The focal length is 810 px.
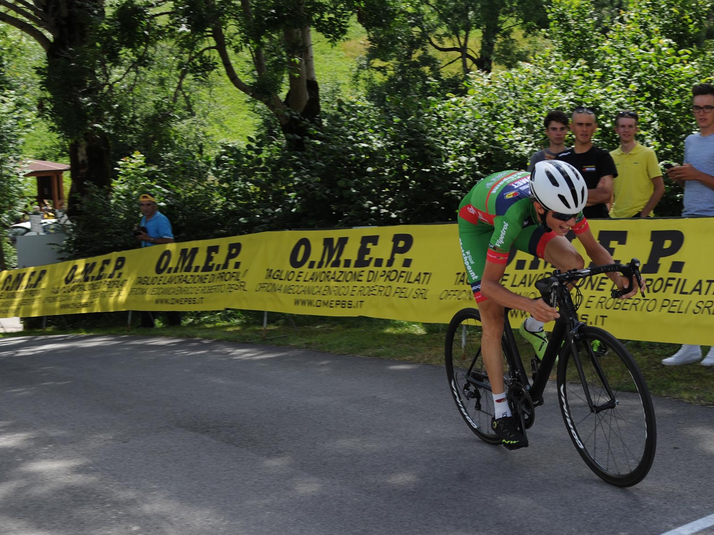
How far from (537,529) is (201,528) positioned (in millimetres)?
1738

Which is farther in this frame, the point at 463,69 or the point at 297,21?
the point at 463,69

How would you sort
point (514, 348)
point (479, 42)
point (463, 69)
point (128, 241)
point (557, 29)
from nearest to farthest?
1. point (514, 348)
2. point (128, 241)
3. point (557, 29)
4. point (463, 69)
5. point (479, 42)

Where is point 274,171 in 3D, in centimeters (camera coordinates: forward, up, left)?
(1430, 170, 146)

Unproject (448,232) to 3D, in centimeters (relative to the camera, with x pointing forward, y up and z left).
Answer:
(877, 38, -99)

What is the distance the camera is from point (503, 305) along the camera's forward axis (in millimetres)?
4718

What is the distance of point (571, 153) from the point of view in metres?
7.55

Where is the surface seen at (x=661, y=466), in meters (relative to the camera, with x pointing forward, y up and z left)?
(4.79, -1.19, -1.81)

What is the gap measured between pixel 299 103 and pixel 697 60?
295 inches

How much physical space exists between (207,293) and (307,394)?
16.6ft

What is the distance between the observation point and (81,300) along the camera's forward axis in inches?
580

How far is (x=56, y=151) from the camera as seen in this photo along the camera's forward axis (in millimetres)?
57983

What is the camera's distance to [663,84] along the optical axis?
11.1 m

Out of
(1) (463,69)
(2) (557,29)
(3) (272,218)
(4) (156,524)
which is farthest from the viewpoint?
(1) (463,69)

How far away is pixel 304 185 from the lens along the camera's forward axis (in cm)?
1349

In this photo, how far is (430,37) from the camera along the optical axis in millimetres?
40543

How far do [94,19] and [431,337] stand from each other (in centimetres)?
1014

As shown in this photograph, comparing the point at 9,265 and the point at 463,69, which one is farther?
the point at 463,69

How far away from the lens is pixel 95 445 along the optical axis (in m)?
5.92

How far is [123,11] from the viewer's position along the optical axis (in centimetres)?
1533

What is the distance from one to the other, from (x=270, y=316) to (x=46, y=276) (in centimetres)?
524

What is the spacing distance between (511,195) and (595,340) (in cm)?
97

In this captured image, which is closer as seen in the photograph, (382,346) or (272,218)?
(382,346)
